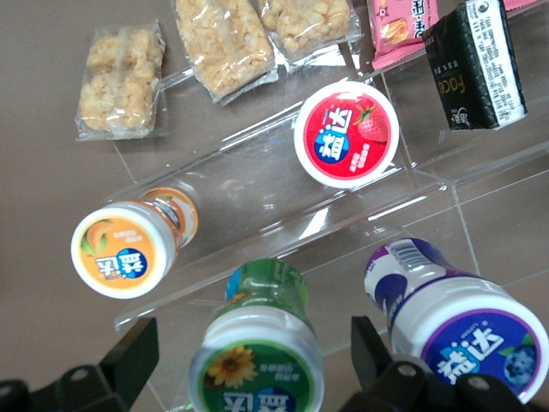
Which way, right or left, should you tell someone standing in front of the camera and facing it to turn so the orange-lidded bottle at column 129, row 245 is straight ahead?
[A] left
[B] right
-> B
If the camera were pointing due south, would the green gum be west or east of the orange-lidded bottle at column 129, row 245?
[A] west
[B] east
-> A
Would shoving the blue-lidded bottle at column 458, row 321 leftward bring it closer to the middle of the picture?
[A] yes
[B] no
-> A
Would it be a mistake to describe the blue-lidded bottle at column 458, row 321 as being to the right of the green gum in this photo?
[A] yes
[B] no
-> B
If a function returns true when its first argument is farther from the camera, does `check(the orange-lidded bottle at column 129, row 245, the green gum)` return true?
[A] yes
[B] no
-> A
